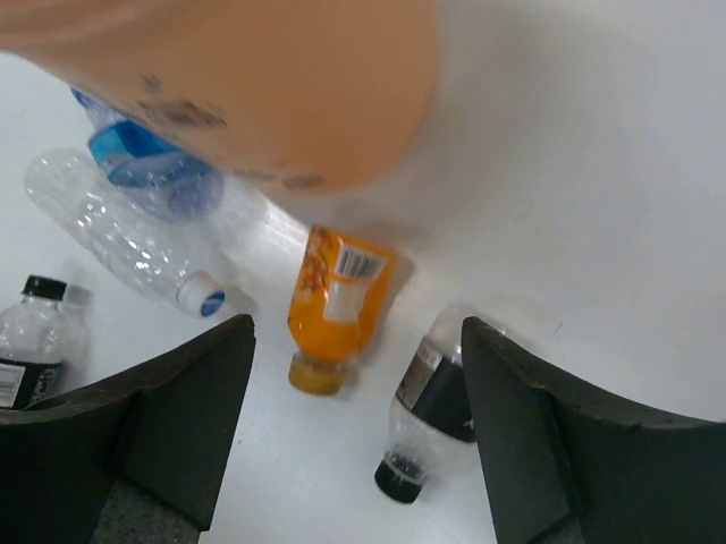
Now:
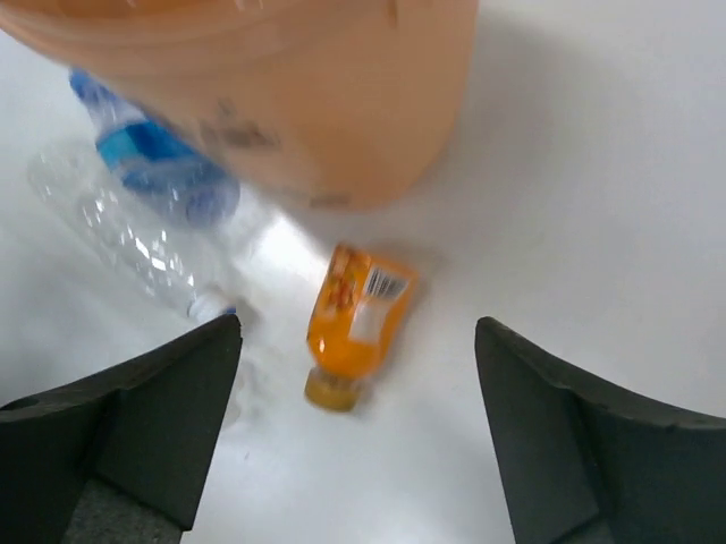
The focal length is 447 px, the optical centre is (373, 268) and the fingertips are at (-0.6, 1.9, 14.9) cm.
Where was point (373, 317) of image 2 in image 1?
[348, 298]
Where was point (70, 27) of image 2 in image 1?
out of view
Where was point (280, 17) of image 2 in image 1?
out of view
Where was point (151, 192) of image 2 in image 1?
[134, 186]
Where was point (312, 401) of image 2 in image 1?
[297, 386]
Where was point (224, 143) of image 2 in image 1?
[170, 123]
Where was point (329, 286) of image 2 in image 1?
[304, 267]
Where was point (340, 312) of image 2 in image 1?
[315, 293]
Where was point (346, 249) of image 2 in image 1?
[319, 230]
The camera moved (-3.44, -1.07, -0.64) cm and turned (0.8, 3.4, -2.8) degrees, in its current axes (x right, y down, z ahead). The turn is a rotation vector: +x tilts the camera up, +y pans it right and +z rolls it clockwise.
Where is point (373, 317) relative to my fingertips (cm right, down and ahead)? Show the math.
Same point in image 1: (348, 298)
Lens distortion: small
With the camera's turn undone = (348, 298) rotated by (-0.8, -3.4, 2.8) degrees = (320, 303)
Parallax in x = 320 - 373 = -53 px
Pixels from centre = 320 - 373 = -53 px
Depth = (focal length × move right - pixels from centre × move ahead) / parallax = (447 × (-3.44) - (-53) × (-0.64)) / (-53) = (-1537.68 - 33.92) / (-53) = -1571.6 / (-53) = 29.7 cm
Right of the camera = (x - centre x) × depth / focal length = (373 - 373) × 29.7 / 447 = 0.0 cm
Down from the camera = (y - centre y) × depth / focal length = (317 - 268) × 29.7 / 447 = 3.3 cm
Offset = (right, down, depth) - fingertips = (0.0, 3.3, 29.7) - (-0.6, 1.9, 14.9) = (0.6, 1.4, 14.8) cm
Is that point where the fingertips would close? no
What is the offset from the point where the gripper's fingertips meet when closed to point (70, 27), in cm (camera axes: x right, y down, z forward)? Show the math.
Same point in image 1: out of view, so can't triangulate
Estimated depth ≈ 14.4 cm
Right of the camera ≈ -9.9 cm
Down from the camera ≈ -7.9 cm
Offset = (right, down, depth) - fingertips = (-9.9, -7.9, 14.4) - (-0.6, 1.9, 14.9) = (-9.3, -9.8, -0.5) cm
Is that point where the fingertips would close? no
